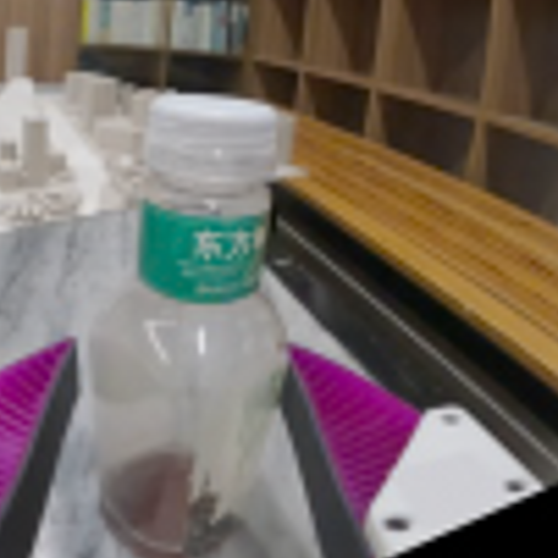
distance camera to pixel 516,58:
128cm
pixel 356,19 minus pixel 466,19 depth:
32cm
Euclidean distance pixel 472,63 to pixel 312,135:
91cm
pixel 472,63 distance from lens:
186cm
